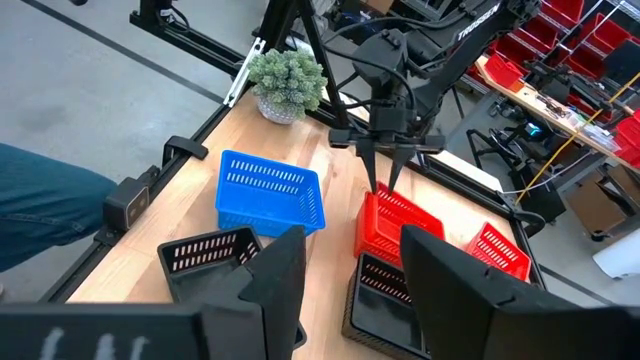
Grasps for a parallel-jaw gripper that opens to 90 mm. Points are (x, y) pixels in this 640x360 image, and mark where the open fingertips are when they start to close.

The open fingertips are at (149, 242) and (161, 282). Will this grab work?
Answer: No

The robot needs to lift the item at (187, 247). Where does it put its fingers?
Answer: [[193, 234], [212, 268]]

